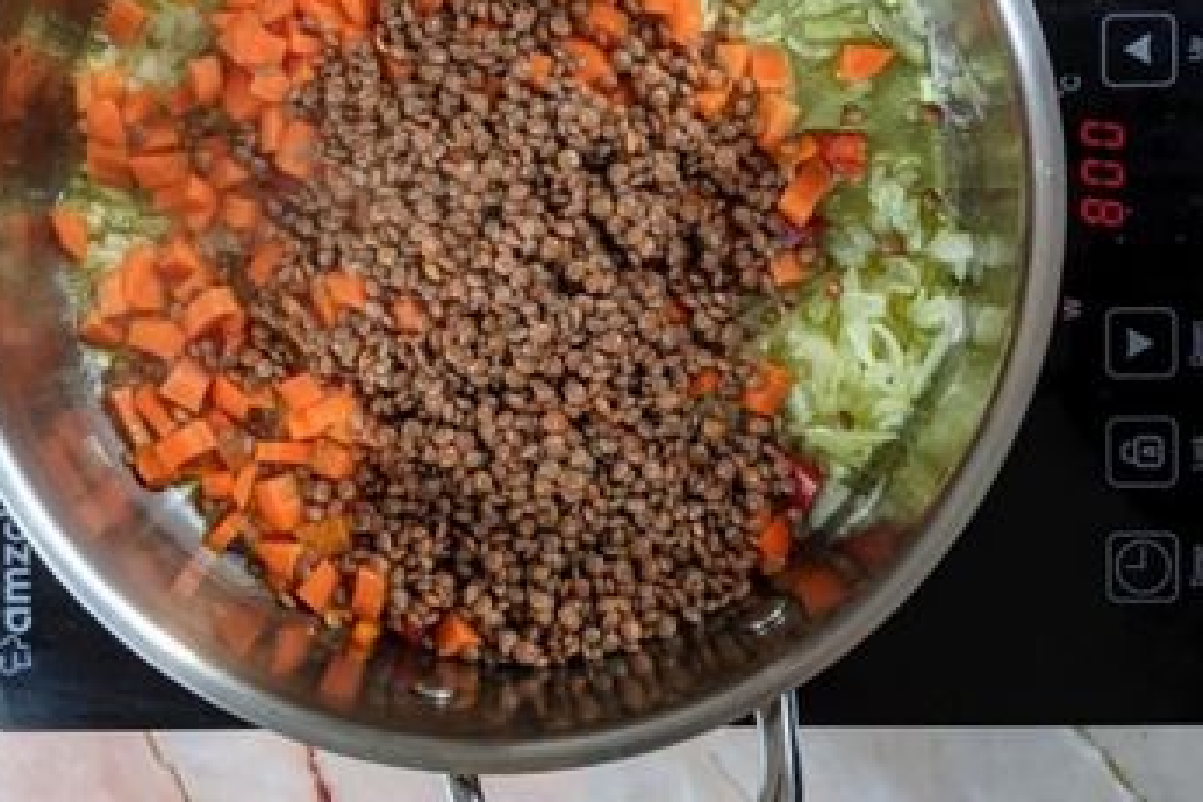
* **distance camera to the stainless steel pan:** 91.3 centimetres
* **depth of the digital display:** 90.8 centimetres
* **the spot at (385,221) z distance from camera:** 90.5 centimetres
